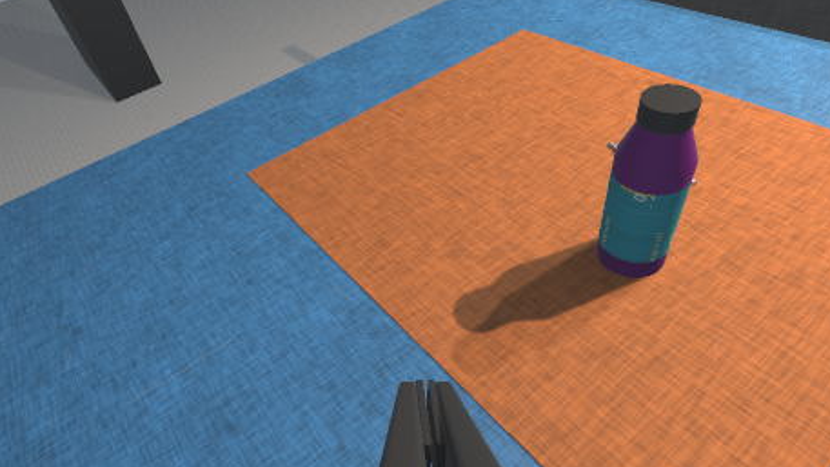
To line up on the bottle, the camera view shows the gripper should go up.
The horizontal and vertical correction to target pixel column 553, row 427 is 81 millimeters to the right and 90 millimeters down.
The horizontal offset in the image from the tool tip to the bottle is 138 millimeters to the right.
